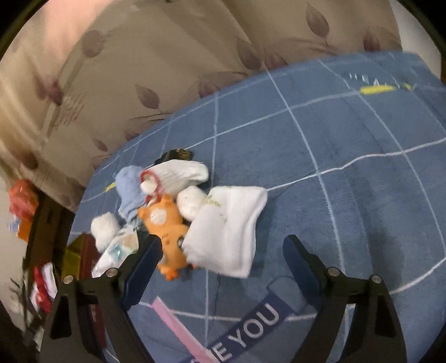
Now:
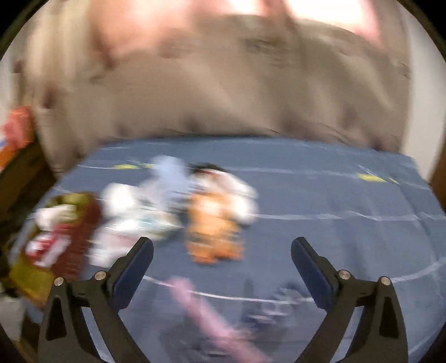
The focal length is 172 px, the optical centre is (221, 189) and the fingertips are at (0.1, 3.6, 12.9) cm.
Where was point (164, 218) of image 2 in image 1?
[128, 242]
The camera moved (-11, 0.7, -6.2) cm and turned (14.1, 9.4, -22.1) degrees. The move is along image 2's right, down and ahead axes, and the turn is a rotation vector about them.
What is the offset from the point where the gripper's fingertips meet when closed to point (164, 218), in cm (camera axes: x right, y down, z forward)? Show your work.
In image 1: (128, 242)
Lens distortion: too large to triangulate
Estimated depth ≈ 21.6 cm
Right of the camera ≈ -7.6 cm
Down from the camera ≈ 3.8 cm
Offset = (right, down, depth) − fingertips = (-7.6, 3.8, 21.6) − (0.1, 3.6, 12.9) = (-7.7, 0.2, 8.7) cm
Between the fingers? no
